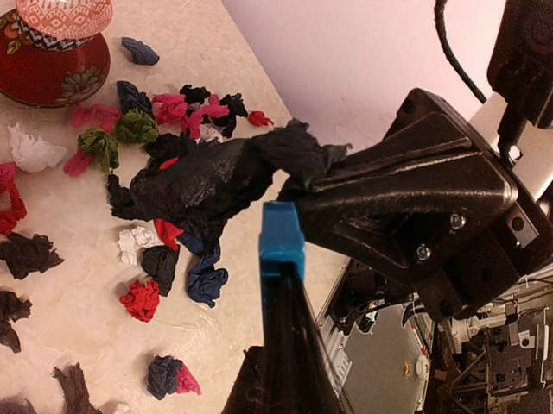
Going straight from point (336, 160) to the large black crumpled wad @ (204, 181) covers 0.043 m.
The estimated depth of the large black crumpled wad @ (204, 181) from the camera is 0.098 m.
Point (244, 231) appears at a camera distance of 0.409 m.
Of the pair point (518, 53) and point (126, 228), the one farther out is point (126, 228).
